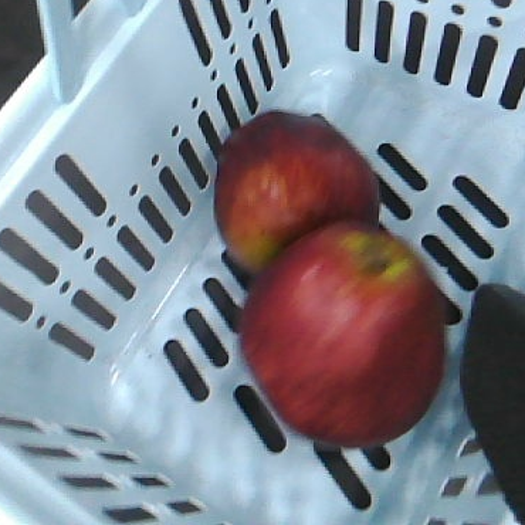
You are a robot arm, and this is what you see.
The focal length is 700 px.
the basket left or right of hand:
Right
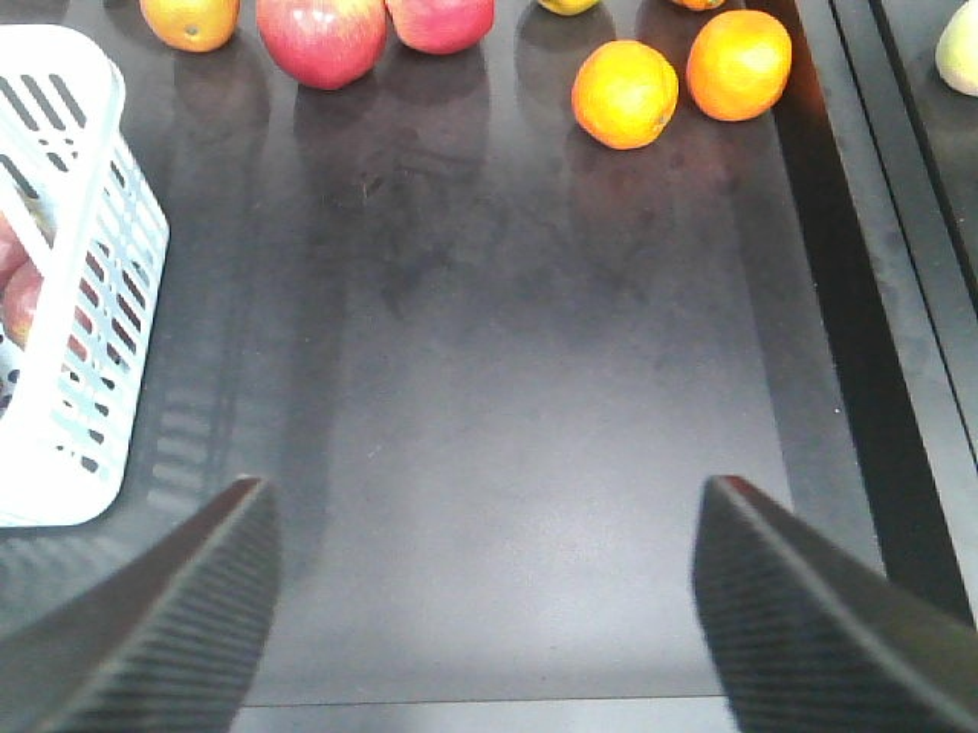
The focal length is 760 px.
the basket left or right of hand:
Left
